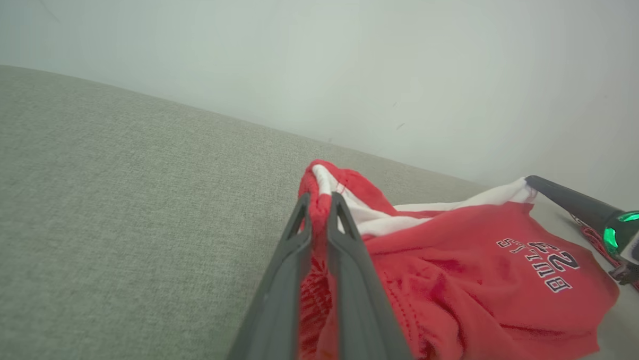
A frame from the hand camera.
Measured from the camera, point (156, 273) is 0.13 m away.
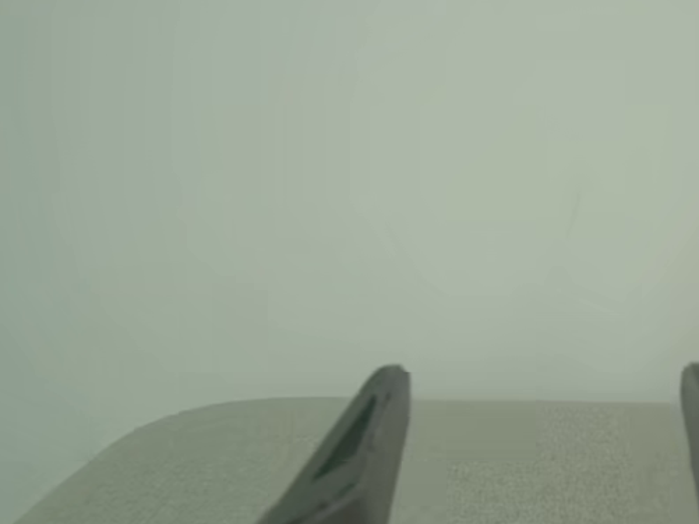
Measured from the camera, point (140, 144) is 0.72 m away.
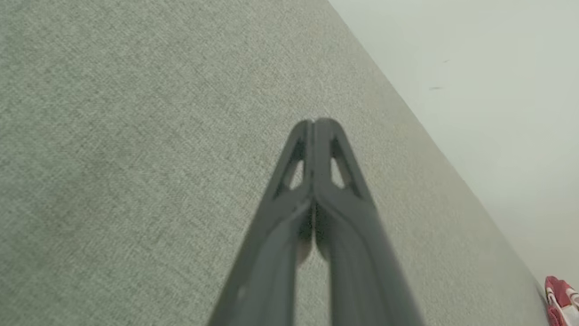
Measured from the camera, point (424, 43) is 0.62 m away.
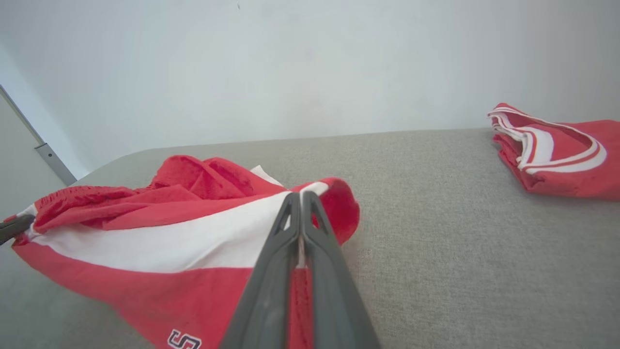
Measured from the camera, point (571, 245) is 0.17 m away.
